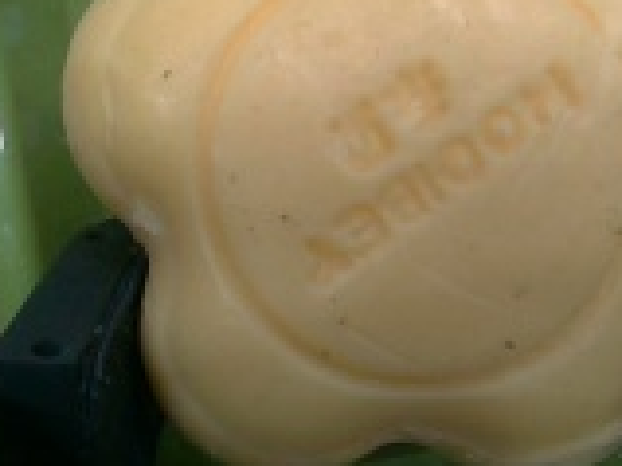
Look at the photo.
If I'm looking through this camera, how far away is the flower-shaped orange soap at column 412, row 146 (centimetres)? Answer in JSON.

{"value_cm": 6.0}

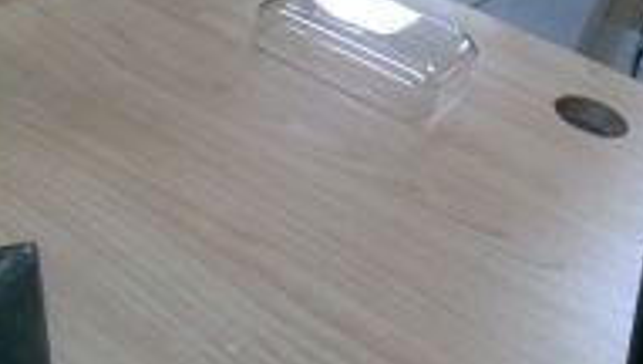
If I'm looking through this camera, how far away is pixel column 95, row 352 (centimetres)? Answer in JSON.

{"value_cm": 26.4}

